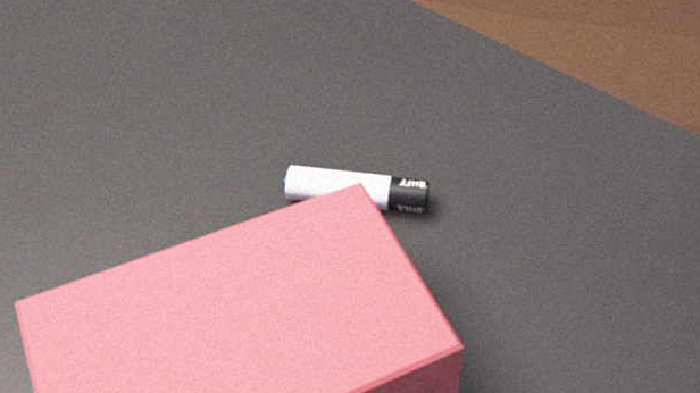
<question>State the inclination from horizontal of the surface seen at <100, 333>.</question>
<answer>0 deg</answer>
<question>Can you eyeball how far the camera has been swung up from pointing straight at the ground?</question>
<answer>41 deg</answer>
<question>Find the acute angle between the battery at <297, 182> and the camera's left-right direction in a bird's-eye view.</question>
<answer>10 deg</answer>
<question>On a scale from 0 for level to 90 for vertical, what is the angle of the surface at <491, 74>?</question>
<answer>0 deg</answer>
